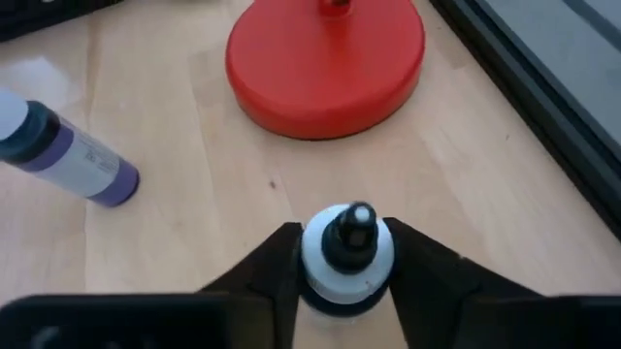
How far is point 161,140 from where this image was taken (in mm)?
261

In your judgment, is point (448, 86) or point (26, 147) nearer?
point (26, 147)

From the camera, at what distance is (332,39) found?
0.24 metres

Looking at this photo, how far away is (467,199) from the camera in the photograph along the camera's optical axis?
0.667 ft

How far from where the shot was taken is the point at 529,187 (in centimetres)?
20.1

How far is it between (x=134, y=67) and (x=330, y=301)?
1.039ft

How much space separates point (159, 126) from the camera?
269mm

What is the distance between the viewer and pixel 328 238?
8.4cm

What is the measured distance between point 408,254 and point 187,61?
291 millimetres

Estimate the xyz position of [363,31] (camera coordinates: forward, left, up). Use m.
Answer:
(0.239, -0.039, 0.110)

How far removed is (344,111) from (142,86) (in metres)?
0.20

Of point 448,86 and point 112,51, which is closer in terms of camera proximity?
point 448,86

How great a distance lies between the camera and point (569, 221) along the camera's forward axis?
0.19 m

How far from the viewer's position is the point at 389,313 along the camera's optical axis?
180mm

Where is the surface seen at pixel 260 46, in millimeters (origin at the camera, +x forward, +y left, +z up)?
(252, 42, 104)

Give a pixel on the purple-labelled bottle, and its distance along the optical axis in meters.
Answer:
[67, 150], 0.176 meters

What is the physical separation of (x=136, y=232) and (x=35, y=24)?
0.30 metres

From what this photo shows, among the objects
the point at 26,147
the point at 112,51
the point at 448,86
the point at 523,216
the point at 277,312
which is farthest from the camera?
the point at 112,51
